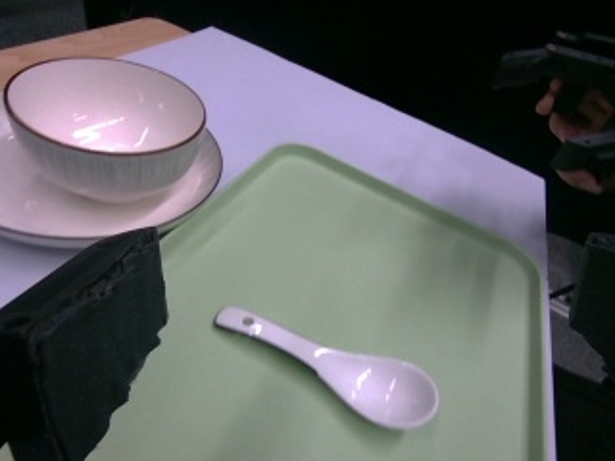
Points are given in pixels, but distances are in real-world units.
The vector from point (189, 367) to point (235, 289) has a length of 6.1cm.
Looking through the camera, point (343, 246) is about 33.3cm away.
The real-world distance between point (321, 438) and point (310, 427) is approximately 0.8cm.
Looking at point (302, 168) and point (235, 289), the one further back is point (302, 168).
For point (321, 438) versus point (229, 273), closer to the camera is point (321, 438).
